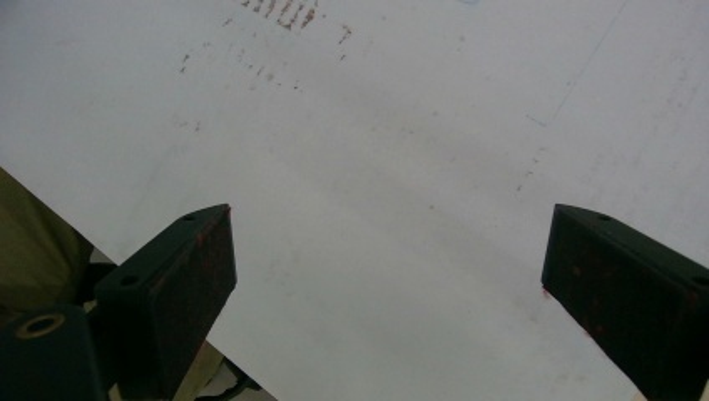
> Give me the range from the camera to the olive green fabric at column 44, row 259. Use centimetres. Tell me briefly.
Roughly 45.7 centimeters from the viewpoint.
